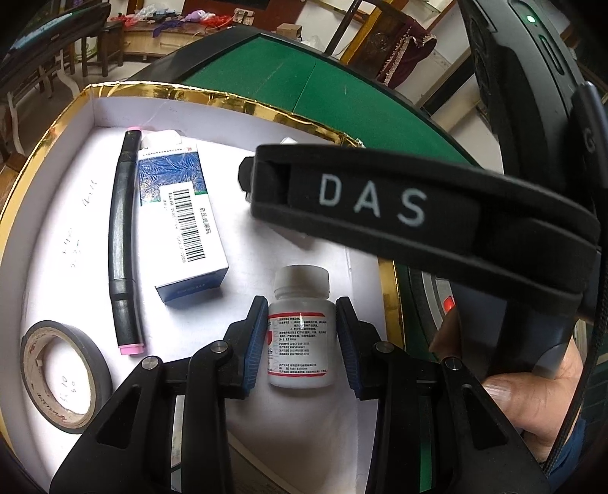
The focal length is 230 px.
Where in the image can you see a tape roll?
(65, 372)

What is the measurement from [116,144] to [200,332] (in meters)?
0.17

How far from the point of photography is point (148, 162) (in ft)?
0.36

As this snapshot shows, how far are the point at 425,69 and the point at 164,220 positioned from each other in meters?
2.15

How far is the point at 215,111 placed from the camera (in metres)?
0.16

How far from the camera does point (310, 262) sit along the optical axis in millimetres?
169

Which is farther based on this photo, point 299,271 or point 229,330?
point 299,271

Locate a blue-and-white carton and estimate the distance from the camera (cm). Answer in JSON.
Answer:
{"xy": [182, 213], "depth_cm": 11.1}

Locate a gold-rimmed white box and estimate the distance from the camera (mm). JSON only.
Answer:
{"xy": [182, 93], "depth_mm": 138}

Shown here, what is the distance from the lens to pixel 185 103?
14.5cm

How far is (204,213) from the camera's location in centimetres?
11.7

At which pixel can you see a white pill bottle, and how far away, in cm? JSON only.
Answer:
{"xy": [302, 334], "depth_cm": 10.0}

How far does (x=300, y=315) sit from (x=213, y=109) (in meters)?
0.17

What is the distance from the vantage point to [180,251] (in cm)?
10.4

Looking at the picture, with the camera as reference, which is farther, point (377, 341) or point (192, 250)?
point (192, 250)

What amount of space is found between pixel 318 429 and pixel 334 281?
109 mm

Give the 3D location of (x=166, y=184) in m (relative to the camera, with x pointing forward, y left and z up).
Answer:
(0.112, 0.075, 0.036)

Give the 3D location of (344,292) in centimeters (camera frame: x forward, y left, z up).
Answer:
(16.8, -3.2, -3.2)

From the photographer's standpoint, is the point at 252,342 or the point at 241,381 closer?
the point at 241,381

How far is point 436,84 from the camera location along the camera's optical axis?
1.27m

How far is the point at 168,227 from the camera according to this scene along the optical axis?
0.345 feet
